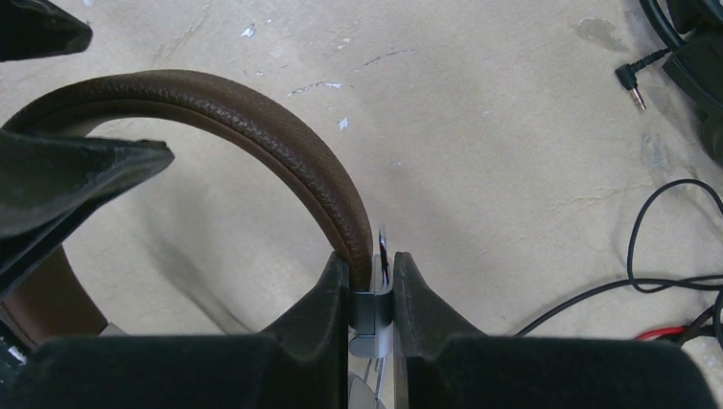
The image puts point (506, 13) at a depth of twenty-three centimetres.
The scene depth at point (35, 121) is twelve centimetres.
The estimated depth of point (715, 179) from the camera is twenty-four centimetres.
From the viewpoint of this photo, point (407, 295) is ten centimetres away.
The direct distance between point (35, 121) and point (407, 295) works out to twelve centimetres.
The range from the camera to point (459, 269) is twenty-five centimetres.
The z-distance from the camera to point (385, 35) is twenty-three centimetres.
